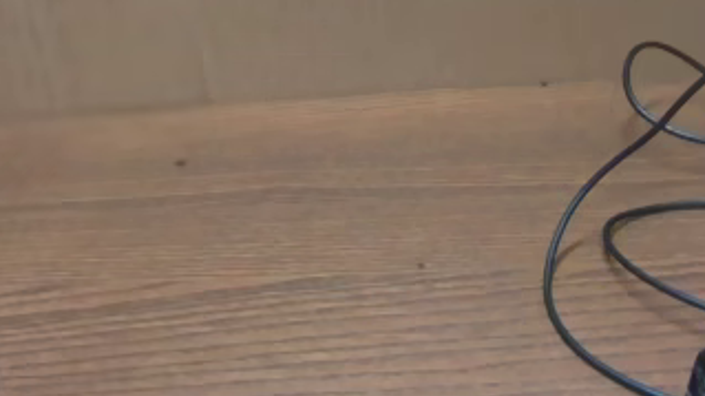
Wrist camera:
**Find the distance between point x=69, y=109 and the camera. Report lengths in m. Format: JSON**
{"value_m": 0.663}

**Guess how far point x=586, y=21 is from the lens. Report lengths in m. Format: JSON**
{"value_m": 0.594}

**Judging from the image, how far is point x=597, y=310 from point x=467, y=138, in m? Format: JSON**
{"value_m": 0.204}

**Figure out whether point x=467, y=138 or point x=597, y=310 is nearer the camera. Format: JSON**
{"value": "point x=597, y=310"}

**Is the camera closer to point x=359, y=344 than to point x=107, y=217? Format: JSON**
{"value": true}

